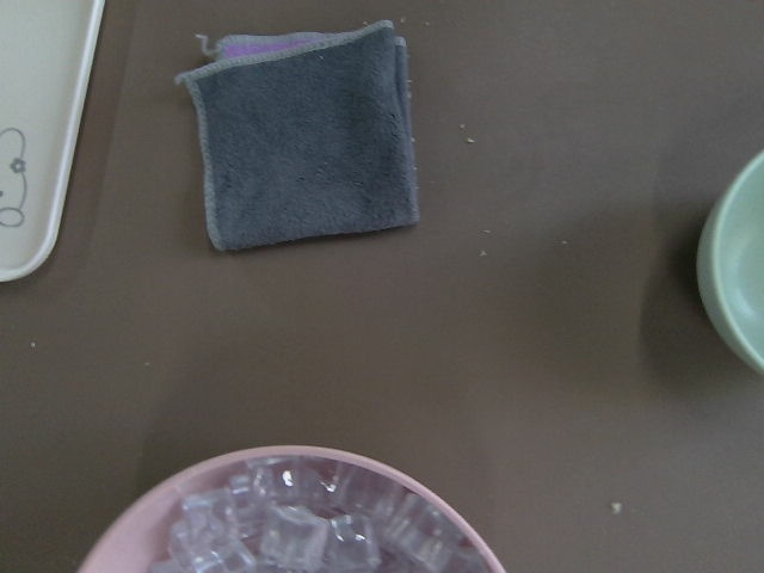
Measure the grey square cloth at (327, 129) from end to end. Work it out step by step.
Real size: about 12.7 cm
Opposite edges: (201, 147), (410, 118)
Size in the image = sqrt((410 - 201)^2 + (147 - 118)^2) = 211 px
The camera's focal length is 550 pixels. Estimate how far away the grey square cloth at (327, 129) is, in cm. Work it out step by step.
Depth = focal length * real size / size in the image = 550 * 12.7 / 211 = 33.1 cm
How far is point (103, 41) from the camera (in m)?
0.357
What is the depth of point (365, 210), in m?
0.317
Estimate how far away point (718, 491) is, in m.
0.299
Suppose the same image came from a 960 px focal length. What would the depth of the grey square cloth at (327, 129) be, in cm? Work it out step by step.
Depth = focal length * real size / size in the image = 960 * 12.7 / 211 = 57.8 cm
